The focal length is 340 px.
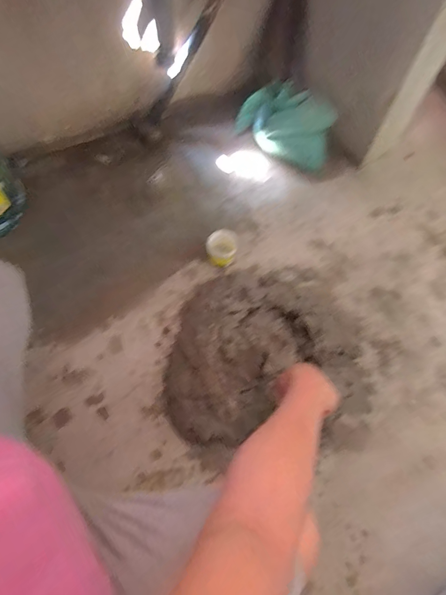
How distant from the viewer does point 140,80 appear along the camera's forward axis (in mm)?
1088

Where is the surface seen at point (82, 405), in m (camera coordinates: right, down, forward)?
(-0.327, 0.251, 0.791)

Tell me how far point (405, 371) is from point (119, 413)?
0.698 m

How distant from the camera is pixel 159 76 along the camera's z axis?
1.085m

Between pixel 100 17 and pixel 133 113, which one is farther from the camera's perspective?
pixel 133 113

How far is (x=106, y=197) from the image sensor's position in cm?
109.8

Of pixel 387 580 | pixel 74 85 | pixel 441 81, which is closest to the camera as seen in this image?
pixel 387 580

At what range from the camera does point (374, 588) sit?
65.6cm

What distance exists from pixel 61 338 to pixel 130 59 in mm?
854

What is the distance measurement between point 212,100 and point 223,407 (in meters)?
1.030

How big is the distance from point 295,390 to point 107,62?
1102 millimetres

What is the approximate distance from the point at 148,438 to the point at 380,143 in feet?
3.693

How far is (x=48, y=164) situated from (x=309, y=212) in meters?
0.869

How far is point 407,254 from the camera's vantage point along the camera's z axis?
3.275ft

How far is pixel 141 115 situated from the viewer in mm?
1170

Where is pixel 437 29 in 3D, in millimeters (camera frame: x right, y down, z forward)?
(499, -623, 789)

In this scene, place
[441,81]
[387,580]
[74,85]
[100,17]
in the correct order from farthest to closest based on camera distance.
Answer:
[441,81], [74,85], [100,17], [387,580]

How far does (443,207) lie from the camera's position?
3.609 ft

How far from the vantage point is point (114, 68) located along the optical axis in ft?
3.434

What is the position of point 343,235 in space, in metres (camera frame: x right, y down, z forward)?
(0.360, -0.185, 1.018)

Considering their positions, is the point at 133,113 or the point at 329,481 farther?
the point at 133,113

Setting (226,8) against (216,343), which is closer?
(216,343)

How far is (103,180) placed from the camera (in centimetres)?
112.3
